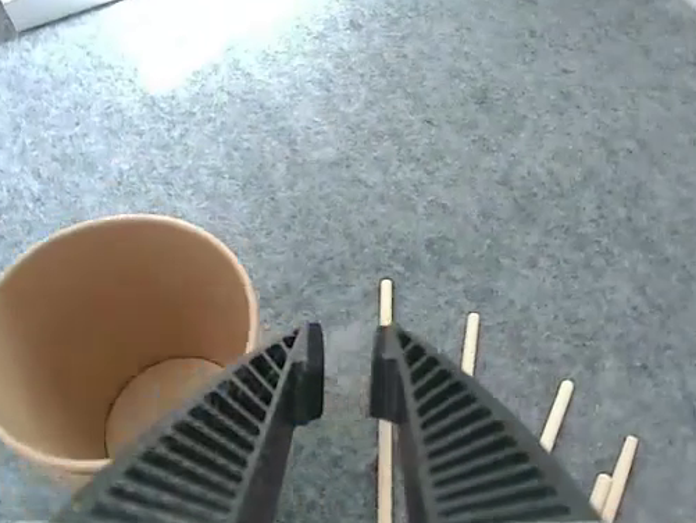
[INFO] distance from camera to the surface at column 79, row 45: 14.7 in
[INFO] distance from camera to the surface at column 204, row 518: 3.3 in
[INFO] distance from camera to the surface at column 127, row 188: 12.9 in
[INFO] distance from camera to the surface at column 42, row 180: 12.9 in
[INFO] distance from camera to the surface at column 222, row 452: 3.8 in
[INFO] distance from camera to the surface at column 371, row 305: 11.8 in
